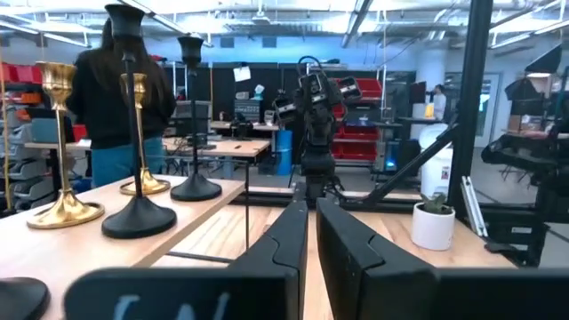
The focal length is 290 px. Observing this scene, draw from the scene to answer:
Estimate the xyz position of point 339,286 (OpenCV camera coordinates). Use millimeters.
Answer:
(14, 34, 78)

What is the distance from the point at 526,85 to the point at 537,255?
4.890 m

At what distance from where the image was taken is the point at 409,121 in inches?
164.37

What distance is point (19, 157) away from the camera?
227.0cm

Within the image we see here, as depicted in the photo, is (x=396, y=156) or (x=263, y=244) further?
(x=396, y=156)

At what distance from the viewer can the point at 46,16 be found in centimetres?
425.8

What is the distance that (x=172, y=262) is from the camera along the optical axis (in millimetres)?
498

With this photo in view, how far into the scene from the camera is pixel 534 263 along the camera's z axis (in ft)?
2.393

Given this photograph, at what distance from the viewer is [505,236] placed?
0.727 m

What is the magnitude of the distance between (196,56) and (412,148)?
4.226 meters

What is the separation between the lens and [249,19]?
4.514 meters

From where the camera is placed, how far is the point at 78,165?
10.260 feet

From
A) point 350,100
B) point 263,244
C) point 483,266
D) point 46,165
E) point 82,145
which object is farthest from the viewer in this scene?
point 46,165

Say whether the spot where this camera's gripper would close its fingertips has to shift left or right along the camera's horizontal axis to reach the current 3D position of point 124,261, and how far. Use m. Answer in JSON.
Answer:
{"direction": "left", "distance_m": 0.138}

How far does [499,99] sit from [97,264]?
5523mm

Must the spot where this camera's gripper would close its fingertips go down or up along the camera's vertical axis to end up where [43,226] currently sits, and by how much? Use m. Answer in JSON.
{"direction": "down", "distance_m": 0.043}

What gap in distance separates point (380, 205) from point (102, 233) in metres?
0.650

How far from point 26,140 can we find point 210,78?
8.692ft

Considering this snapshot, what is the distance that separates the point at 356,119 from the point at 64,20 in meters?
4.745

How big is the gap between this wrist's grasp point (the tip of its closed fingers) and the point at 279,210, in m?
0.659

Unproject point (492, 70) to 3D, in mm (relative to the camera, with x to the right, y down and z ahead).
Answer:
(3165, -1417, 4391)

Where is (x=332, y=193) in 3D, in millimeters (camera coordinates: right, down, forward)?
(127, 87, 812)

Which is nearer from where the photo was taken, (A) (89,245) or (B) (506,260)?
(A) (89,245)

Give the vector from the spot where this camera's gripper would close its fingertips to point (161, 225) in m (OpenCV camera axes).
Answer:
(-0.131, 0.041, 0.167)

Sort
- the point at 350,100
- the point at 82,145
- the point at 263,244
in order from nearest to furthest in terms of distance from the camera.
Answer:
the point at 263,244, the point at 350,100, the point at 82,145

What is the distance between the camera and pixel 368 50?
4.683m

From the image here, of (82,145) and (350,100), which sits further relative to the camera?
(82,145)
